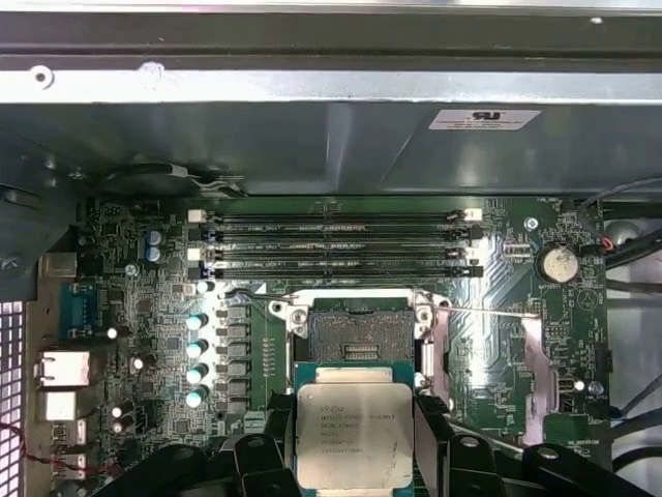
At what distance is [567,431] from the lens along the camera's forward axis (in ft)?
0.761

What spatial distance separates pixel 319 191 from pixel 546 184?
0.122 m

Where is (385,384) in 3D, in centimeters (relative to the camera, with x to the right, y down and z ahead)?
(2.1, 4.8, 15.2)

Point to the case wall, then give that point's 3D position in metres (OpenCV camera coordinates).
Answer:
[311, 136], at (-0.005, -0.037, 0.127)

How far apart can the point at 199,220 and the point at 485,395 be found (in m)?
0.186

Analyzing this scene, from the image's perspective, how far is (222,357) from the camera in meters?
0.229

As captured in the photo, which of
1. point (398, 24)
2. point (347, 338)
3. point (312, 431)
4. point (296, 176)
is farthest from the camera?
point (347, 338)

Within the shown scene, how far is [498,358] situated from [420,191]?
0.105 meters

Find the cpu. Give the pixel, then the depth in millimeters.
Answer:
[354, 436], 150 millimeters

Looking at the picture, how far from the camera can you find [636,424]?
7.90 inches

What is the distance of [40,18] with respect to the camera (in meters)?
0.084

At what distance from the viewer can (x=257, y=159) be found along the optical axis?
16.1cm

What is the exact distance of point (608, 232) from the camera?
253mm

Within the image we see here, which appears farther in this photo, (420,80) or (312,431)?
(312,431)

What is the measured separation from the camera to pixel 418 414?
0.143m

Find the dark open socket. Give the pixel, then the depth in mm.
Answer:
(357, 333), 229 mm

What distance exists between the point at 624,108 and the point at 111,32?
0.113 meters

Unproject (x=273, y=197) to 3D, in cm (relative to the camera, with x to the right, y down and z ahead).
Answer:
(-3.2, -3.3, 23.5)

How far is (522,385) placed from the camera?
0.233 meters

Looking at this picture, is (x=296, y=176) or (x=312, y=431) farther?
(x=296, y=176)
